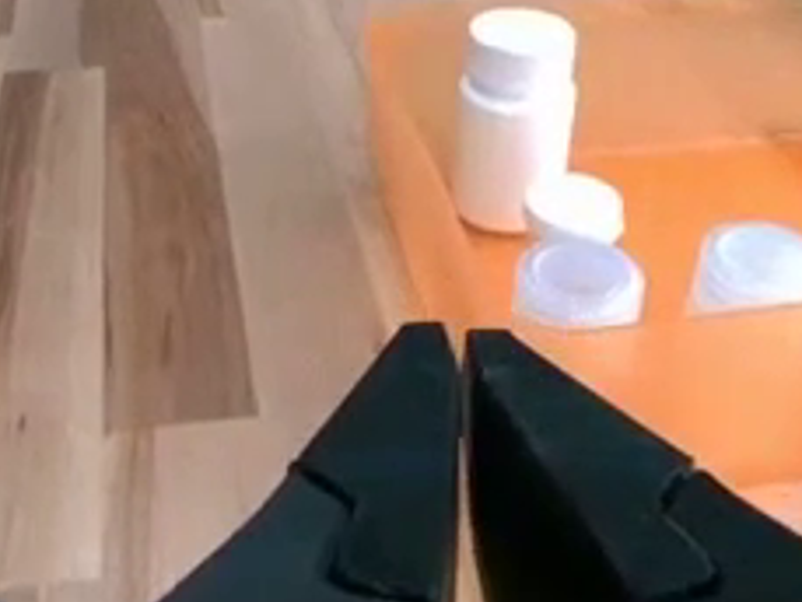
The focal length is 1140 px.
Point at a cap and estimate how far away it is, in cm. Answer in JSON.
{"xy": [579, 281], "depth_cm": 28.1}
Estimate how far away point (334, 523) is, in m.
0.067
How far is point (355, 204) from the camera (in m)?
0.421
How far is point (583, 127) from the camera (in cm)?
44.5
